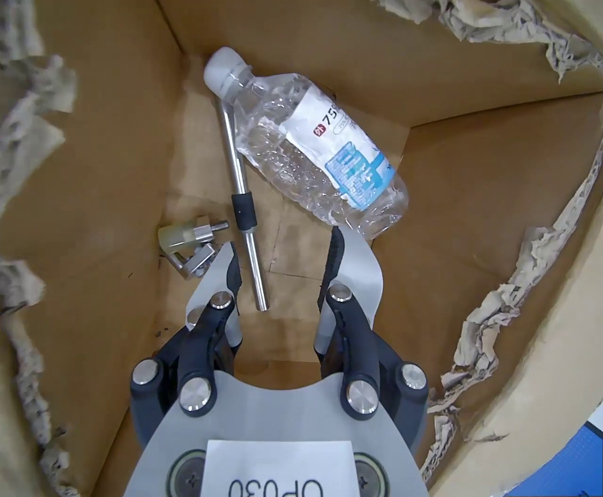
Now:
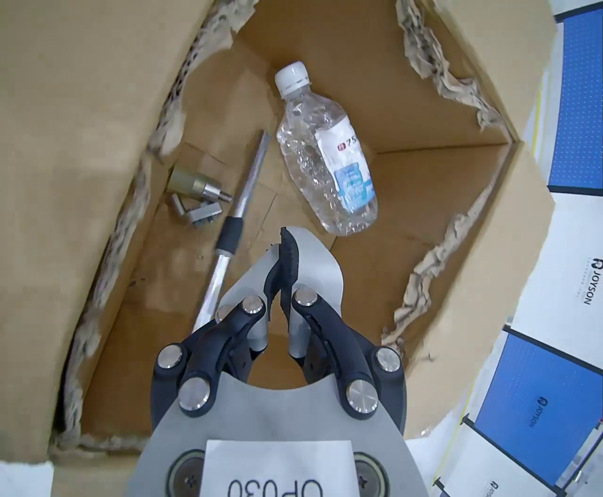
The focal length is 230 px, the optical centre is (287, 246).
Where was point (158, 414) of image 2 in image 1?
on the gripper
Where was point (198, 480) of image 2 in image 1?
on the gripper
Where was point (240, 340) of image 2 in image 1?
on the gripper
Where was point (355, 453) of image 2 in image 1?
on the gripper
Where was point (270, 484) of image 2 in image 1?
on the gripper
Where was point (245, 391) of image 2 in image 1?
on the gripper
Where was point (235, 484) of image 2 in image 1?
on the gripper
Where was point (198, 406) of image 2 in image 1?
on the gripper
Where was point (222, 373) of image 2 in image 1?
on the gripper
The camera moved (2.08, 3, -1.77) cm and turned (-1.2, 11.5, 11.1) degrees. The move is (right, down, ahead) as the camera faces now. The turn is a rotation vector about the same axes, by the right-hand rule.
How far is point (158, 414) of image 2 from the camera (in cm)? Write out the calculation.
In image 1: it moves with the camera, so can't triangulate
Estimated depth ≈ 6.1 cm
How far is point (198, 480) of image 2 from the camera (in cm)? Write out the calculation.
In image 1: it moves with the camera, so can't triangulate
Estimated depth ≈ 5.0 cm
